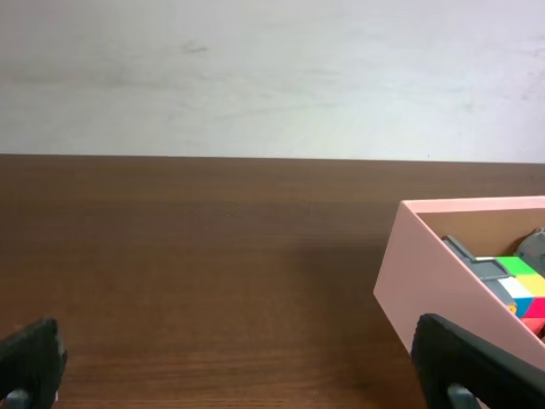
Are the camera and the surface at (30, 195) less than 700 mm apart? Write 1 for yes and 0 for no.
1

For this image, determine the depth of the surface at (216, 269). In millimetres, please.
372

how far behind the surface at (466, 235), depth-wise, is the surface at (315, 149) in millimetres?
286

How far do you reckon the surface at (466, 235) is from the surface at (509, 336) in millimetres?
148

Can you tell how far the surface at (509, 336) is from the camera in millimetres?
207

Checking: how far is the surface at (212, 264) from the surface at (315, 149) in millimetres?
321

